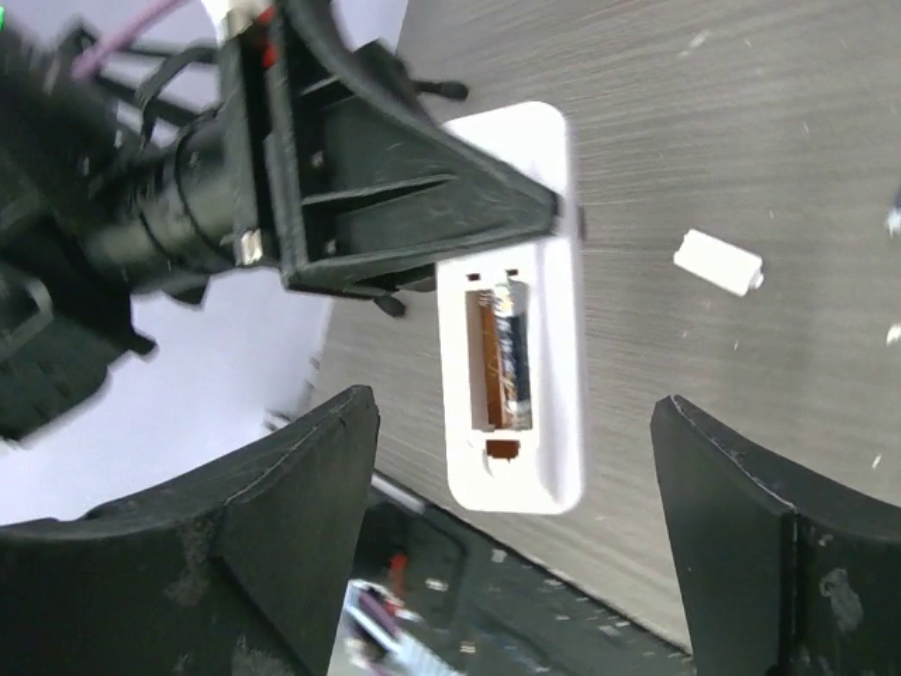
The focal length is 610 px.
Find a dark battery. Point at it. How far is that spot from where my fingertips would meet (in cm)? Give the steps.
Where the fingertips would meet: pixel (513, 409), depth ~ 14.9 cm
Dark battery: pixel (507, 292), depth ~ 18.9 cm
Ahead = object depth - fingertip depth = 18.9 - 14.9 = 4.0 cm
Right of the fingertips ~ -0.3 cm
Down from the fingertips ~ -3.2 cm
Straight-line distance = sqrt(ahead**2 + right**2 + down**2) = sqrt(4.0**2 + (-0.3)**2 + (-3.2)**2) = 5.1 cm
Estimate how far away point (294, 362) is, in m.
0.760
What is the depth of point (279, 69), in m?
0.193
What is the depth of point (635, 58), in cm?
45.0
